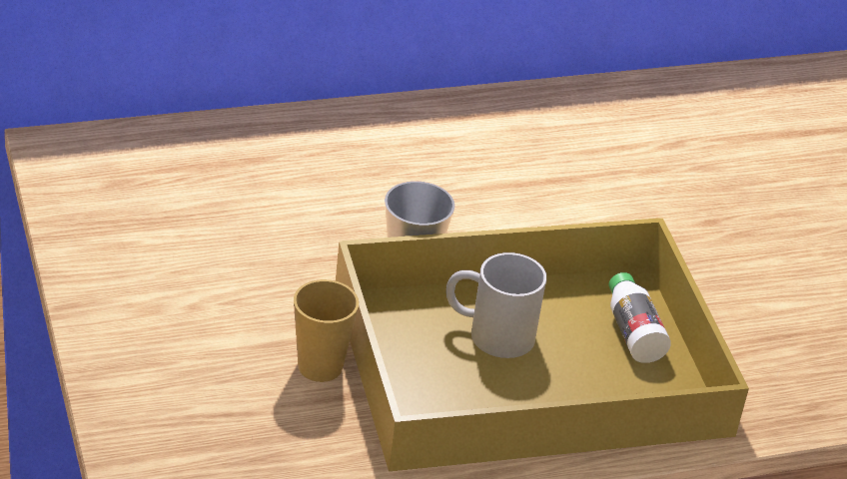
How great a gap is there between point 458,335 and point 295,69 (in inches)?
19.52

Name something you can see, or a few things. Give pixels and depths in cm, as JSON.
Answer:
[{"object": "mug", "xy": [503, 303], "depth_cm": 225.2}, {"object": "cup", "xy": [324, 327], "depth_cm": 218.1}]

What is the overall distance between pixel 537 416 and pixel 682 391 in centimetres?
16.5

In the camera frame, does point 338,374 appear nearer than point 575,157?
Yes

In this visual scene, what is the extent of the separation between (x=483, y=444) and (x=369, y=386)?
151mm

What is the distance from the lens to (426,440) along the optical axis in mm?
2131

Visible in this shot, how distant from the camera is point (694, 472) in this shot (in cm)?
220.2

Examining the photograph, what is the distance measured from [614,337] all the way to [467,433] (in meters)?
0.290

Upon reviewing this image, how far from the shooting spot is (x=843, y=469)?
3267 mm

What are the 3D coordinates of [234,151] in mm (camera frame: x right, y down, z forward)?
(-242, -113, 2560)

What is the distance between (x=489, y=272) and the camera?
2303 millimetres

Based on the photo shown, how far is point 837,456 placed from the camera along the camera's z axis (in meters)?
2.260

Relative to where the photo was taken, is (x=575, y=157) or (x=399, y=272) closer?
(x=399, y=272)

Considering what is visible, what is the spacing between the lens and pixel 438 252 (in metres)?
2.360

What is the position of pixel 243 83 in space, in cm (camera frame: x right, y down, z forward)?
(-23.6, -20.4, 261.3)

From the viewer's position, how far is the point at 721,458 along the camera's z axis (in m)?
2.214

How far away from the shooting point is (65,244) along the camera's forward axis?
2.385 metres

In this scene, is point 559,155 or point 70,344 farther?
point 559,155
